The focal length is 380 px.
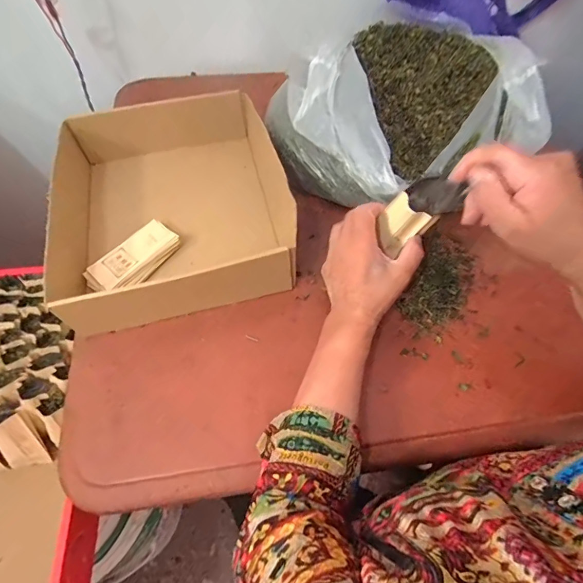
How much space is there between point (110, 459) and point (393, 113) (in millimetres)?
570

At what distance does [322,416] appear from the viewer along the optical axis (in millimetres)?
351

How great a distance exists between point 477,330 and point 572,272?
0.152 meters

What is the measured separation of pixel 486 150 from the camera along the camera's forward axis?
0.303 m

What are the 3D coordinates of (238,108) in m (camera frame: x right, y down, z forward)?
(-0.083, -0.287, 0.599)

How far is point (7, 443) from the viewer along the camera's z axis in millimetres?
492

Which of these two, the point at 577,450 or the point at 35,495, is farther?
the point at 35,495

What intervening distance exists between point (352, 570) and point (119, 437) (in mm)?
281

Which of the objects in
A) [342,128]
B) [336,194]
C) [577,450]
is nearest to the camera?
[577,450]

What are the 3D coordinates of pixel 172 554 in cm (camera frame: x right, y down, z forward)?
(-28.4, 62.9, 91.1)

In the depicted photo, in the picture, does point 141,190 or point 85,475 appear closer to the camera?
point 85,475

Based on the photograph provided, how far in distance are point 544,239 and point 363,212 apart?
0.562ft

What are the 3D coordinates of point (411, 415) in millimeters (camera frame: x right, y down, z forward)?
(134, 139, 427)

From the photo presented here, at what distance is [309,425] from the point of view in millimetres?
349

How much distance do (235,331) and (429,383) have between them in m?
0.230

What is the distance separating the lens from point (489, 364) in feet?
1.439

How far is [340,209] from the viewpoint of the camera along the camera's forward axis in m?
0.539

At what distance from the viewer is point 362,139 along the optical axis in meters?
0.461

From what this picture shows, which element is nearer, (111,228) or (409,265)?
(409,265)

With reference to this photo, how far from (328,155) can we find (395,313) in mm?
221

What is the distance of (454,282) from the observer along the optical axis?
482 mm

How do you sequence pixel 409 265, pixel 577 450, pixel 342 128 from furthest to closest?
1. pixel 342 128
2. pixel 409 265
3. pixel 577 450

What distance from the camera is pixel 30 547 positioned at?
0.484m
